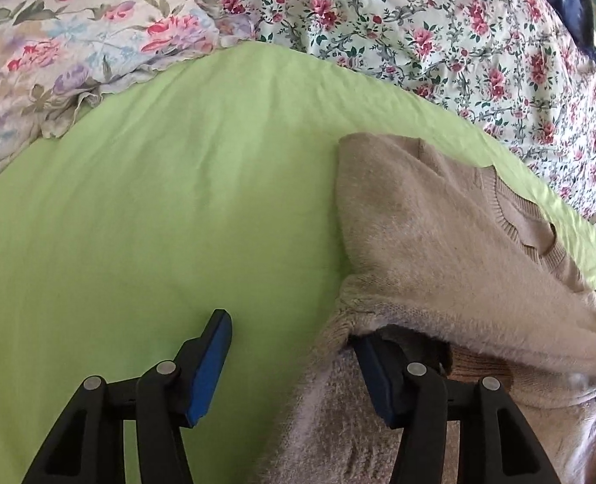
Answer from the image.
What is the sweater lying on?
A green sheet
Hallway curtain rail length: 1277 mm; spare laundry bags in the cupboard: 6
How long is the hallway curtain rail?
1277 mm
distance from camera to the beige sweater seen at (435, 234)?
14.5 centimeters
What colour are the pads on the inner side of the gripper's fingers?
The visible inner pads are blue.
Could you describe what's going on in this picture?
A brown, soft-looking sweater is lying on a light green sheet, with flowered fabric along the top of the view. Two black gripper jaws reach in from the bottom, and the one on the right is at the sweater's folded edge.
Looking at this photo, is the green sheet seen at (131, 225) farther from the camera than the point at (404, 373)?
Yep
what's the real distance the point at (236, 306) to the green sheet seen at (131, 225)
7.4 centimeters
